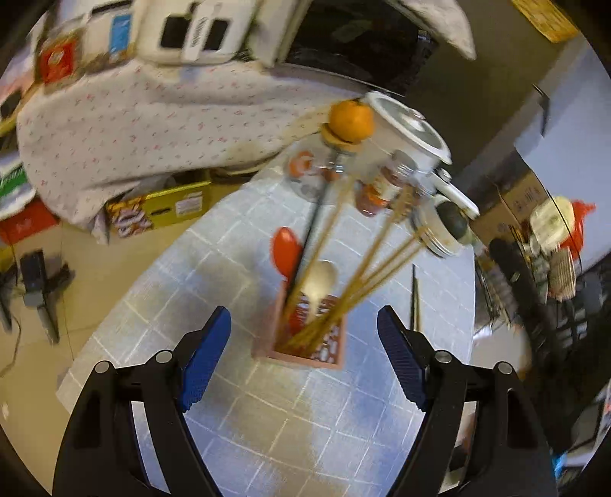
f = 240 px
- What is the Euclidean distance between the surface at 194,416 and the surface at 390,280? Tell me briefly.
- That's roughly 38.9 cm.
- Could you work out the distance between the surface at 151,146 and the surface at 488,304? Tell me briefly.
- Estimated: 104.1 cm.
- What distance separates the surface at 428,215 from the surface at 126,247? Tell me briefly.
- approx 76.2 cm
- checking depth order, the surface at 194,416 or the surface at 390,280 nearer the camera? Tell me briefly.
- the surface at 194,416
